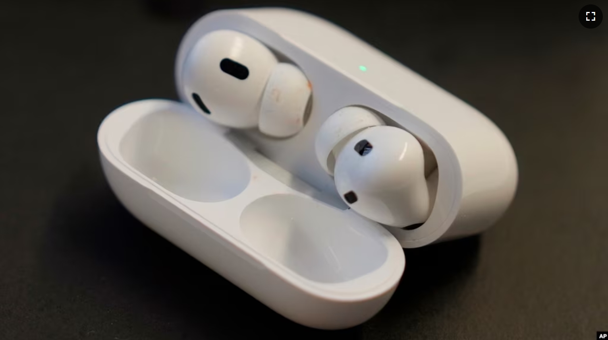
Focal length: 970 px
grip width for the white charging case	5.2 cm
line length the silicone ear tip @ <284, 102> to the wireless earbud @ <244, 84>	0.8 cm
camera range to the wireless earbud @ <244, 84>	16.7 cm
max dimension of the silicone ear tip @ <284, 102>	1.3 cm
